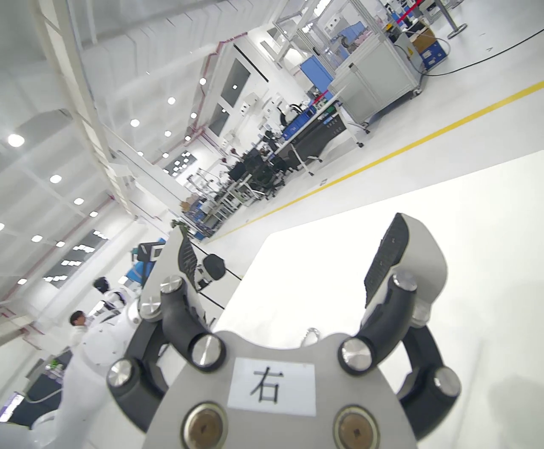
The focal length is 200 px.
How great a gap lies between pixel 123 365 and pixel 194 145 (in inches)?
317.22

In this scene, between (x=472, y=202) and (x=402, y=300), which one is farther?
(x=472, y=202)

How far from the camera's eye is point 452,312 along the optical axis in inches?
9.05

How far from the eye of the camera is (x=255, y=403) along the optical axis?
5.5 centimetres

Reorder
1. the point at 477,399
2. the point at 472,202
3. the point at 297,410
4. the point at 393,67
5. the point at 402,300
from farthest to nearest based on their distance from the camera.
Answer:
the point at 393,67 → the point at 472,202 → the point at 477,399 → the point at 402,300 → the point at 297,410

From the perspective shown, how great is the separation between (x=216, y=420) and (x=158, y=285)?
65mm

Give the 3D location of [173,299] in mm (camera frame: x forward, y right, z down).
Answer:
(90, -45, 39)

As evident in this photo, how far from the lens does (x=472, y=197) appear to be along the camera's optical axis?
0.302 meters

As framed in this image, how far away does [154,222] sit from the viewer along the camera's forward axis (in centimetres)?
668.4

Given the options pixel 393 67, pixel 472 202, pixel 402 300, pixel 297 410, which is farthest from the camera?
pixel 393 67

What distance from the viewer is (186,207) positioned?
5985 millimetres

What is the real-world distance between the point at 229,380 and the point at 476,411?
25.7 cm

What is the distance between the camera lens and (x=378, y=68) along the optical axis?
2.659 m

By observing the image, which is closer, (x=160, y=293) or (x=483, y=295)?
(x=160, y=293)

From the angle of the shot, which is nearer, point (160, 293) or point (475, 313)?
point (160, 293)

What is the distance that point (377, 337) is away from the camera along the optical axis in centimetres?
6.8

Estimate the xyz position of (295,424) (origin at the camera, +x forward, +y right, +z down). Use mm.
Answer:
(52, 6, 58)

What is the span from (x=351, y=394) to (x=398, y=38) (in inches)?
148.80

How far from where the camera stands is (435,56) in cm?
273.1

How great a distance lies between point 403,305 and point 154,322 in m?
0.107

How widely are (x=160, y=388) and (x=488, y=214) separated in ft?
1.315

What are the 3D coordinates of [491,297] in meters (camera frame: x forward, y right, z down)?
(0.208, 0.244, 0.096)

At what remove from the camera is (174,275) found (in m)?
0.101
